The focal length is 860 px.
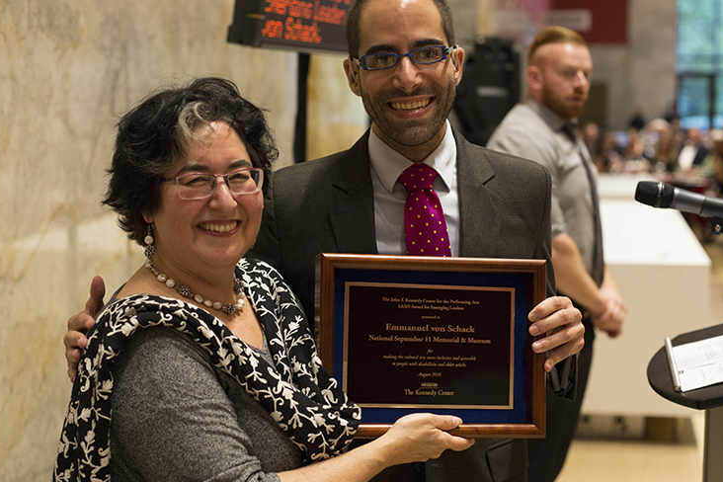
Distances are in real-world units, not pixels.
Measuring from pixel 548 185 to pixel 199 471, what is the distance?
1132 millimetres

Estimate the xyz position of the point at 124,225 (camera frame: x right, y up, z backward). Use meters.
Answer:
(-0.44, 0.03, -1.60)

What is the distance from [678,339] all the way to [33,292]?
2020 mm

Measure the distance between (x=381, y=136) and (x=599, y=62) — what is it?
23.9m

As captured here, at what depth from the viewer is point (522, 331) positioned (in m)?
1.73

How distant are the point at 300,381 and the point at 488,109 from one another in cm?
526

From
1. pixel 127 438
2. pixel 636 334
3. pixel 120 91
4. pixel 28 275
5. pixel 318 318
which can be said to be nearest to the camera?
pixel 127 438

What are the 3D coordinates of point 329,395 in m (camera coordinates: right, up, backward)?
(-0.06, -0.29, -1.62)

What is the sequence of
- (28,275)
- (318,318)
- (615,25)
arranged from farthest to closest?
(615,25)
(28,275)
(318,318)

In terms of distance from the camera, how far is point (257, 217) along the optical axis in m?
1.59

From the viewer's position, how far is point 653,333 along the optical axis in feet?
17.2

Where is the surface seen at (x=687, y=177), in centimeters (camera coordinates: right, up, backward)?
(523, 102, -1392)

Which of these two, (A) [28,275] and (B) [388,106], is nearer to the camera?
(B) [388,106]

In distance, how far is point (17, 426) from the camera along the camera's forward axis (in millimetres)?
2706

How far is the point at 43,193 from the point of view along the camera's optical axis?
2.83 metres

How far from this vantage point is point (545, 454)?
342 cm

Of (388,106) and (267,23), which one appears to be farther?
(267,23)

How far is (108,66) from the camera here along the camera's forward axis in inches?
129

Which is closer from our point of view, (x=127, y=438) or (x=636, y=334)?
(x=127, y=438)

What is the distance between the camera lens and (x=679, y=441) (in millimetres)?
5525

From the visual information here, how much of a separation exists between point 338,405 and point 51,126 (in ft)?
5.72

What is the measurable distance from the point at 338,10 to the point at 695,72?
24.8 metres

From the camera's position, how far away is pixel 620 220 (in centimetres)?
673
